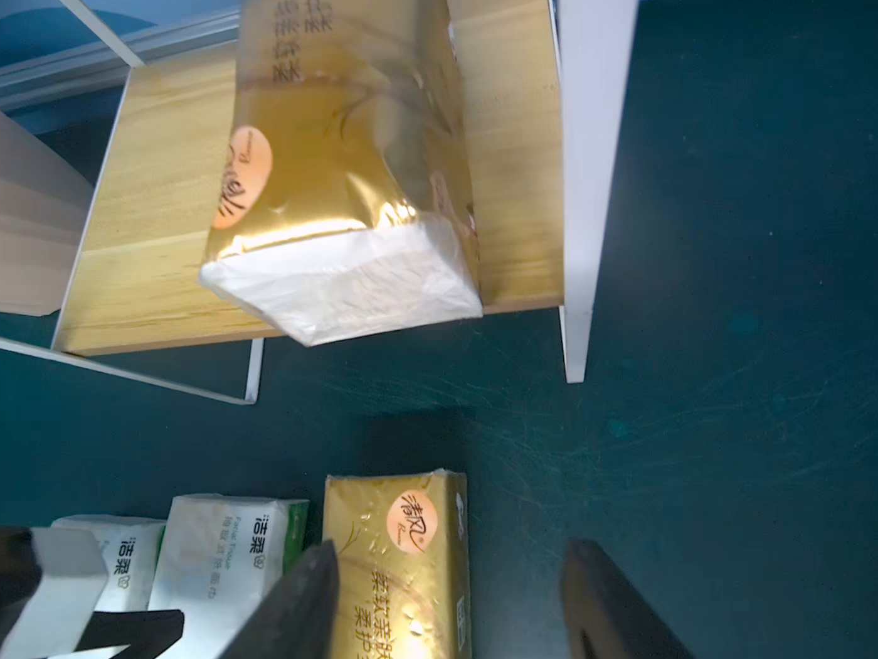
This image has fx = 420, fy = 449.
- Robot, is the cream-white tissue pack at column 235, row 539 under 400 millimeters from your finger tips? Reply YES or NO.
- YES
